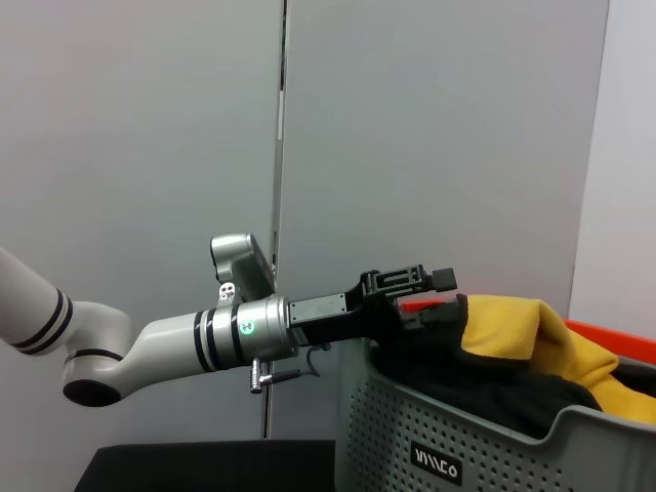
Query: Determine whether the surface at (177, 18) is positioned farther from the camera than the box at (493, 441). (yes/no)
Result: Yes
Query: How far off is the yellow towel at (514, 329) from whoever took this picture in cm? Roughly is fine.
Result: 52 cm
Query: Which sits further from the lens, the surface at (360, 347) or the surface at (502, 448)?
Result: The surface at (360, 347)
Query: I'd like to know how much farther the surface at (82, 26) is than the surface at (50, 319) from where the camera is. Report lengths in cm. Roughly is fine.
Result: 18 cm
Query: Give me the range from the camera to the surface at (105, 194). Report lengths in cm. Roughly is fine.
Result: 69 cm
Query: Less than 48 cm between the lens and the surface at (84, 150)? (yes/no)
Result: No
Query: Distance of the surface at (502, 448) relative to the yellow towel at (514, 329) in cm? Roughly is fine.
Result: 10 cm
